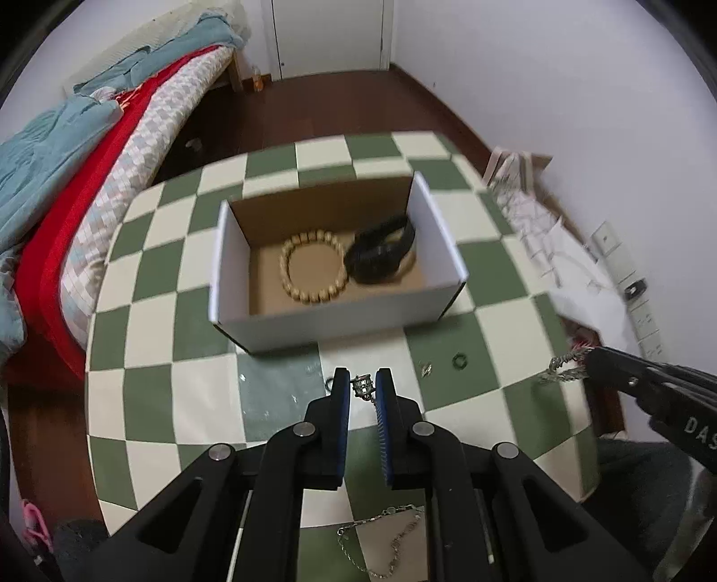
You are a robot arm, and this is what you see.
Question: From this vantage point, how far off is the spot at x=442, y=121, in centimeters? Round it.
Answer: about 124 cm

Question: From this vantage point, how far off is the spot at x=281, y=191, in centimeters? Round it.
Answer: about 22 cm

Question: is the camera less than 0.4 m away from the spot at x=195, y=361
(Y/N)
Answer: Y

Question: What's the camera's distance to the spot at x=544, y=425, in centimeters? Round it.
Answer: about 20 cm

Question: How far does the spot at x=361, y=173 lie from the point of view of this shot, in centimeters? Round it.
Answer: about 34 cm

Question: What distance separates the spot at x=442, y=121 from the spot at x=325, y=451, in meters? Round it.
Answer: about 1.65 m

